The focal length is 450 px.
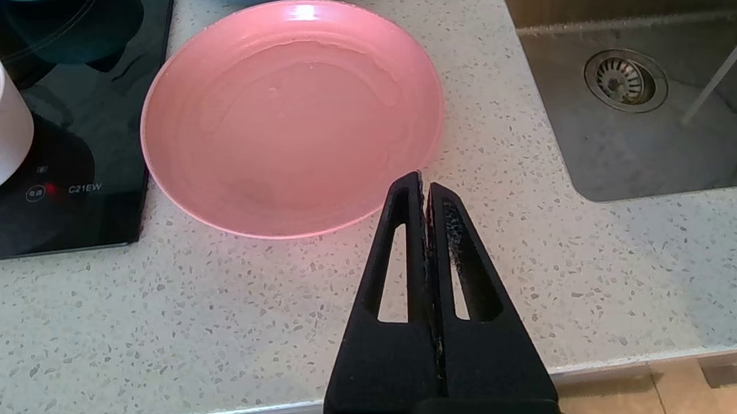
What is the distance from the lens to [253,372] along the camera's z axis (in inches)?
9.99

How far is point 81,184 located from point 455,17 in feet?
1.044

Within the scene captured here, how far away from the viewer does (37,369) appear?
0.849ft

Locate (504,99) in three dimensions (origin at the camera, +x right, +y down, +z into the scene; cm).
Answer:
(10.3, -8.1, 33.3)

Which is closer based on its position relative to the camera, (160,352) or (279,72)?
(160,352)

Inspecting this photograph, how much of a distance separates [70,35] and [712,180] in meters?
0.695

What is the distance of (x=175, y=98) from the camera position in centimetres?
32.7

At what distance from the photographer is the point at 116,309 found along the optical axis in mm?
273

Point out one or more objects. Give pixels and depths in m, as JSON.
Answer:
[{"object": "salmon-pink plate", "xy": [290, 115], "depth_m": 0.337}]

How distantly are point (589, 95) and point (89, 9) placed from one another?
0.572 m

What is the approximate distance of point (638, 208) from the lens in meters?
0.291

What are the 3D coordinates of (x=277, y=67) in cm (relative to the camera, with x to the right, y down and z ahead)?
(-7.2, -11.1, 35.7)

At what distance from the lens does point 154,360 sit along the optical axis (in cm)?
25.9

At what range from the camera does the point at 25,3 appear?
1.313 ft

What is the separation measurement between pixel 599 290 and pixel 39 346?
33.9 cm

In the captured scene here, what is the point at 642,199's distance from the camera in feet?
0.963
